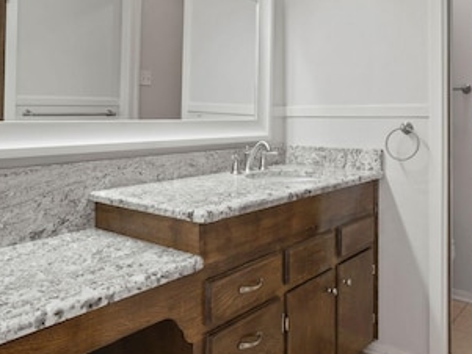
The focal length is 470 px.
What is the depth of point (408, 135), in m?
2.148
